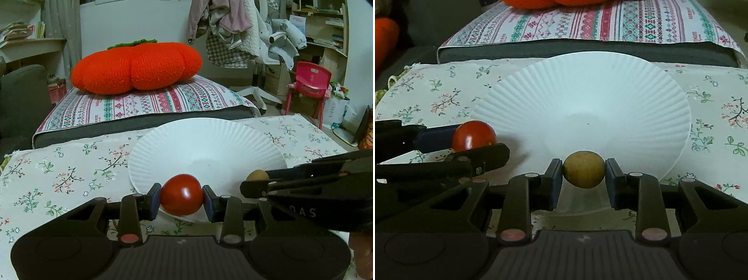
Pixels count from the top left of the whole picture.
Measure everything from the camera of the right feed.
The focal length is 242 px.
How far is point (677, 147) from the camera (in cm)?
16.7
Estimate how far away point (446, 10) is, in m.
0.483
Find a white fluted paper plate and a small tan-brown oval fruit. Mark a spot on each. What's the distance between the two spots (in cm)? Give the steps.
White fluted paper plate: at (585, 96), depth ≈ 27.5 cm
Small tan-brown oval fruit: at (583, 169), depth ≈ 13.0 cm
Gap across the image ≈ 4.8 cm
Depth gap = 27.5 - 13.0 = 14.5 cm
Total distance = √(gap across the image² + depth gap²) = √(4.8² + 14.5²) = 15.3 cm
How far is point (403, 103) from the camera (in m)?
0.319
